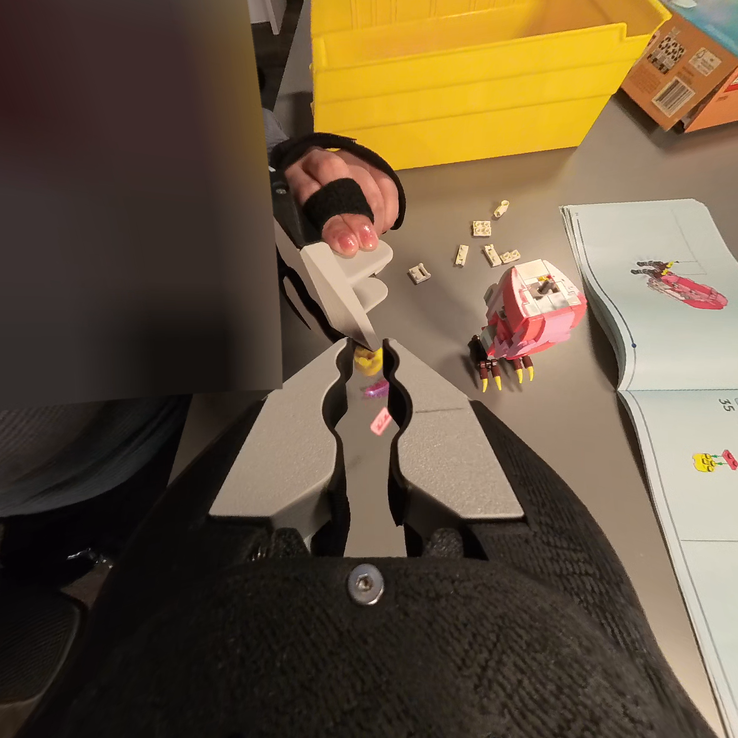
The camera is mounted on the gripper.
Estimate the true distance between point (710,132) and point (110,454). Answer: roughly 68.6 cm
In this image, is point (730,542) over 40 cm away from the camera? Yes or no? Answer: no
Which is further off, point (303,67) or point (110,454)? Answer: point (303,67)
For this image, is the camera closer to point (663,591) or not, when compared with point (710,132)? Yes or no? Answer: yes
For point (468,178) and point (727,509), whose distance to the camera is larger? Answer: point (468,178)
Not the pixel distance, the real one: how far is point (663,591) from point (468,178)? Answer: roughly 37.4 cm
